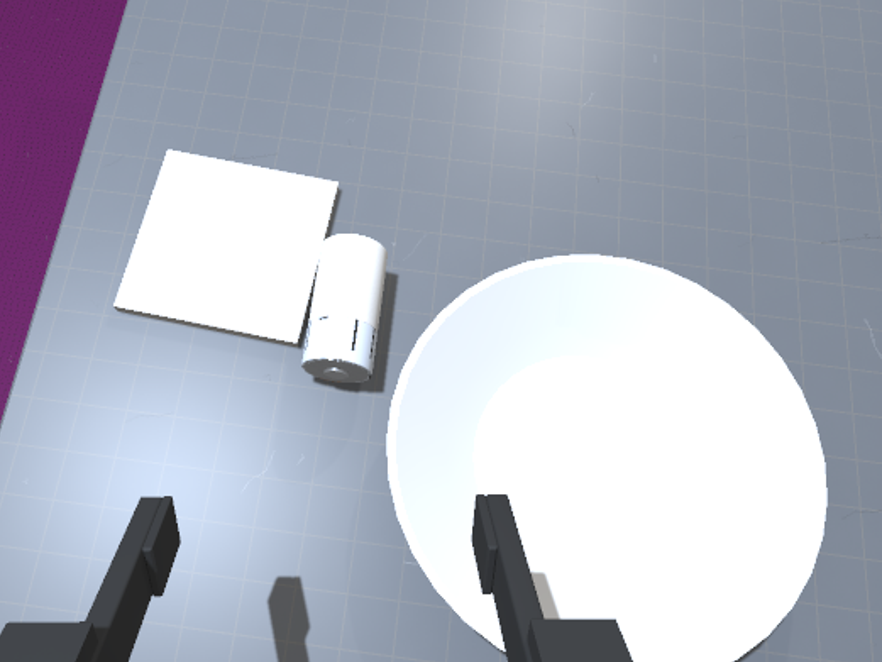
Prompt: Which of the tile and the battery has the smaller distance to the fingertips?
Response: The battery

Prompt: The plate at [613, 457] is on the left or the right of the end effector?
Response: Right

Prompt: aligned with the spot at [655, 628] within 50 mm?
Response: No

Prompt: you need to point at the spot at [41, 529] - up or down in your camera picture?
Response: Down

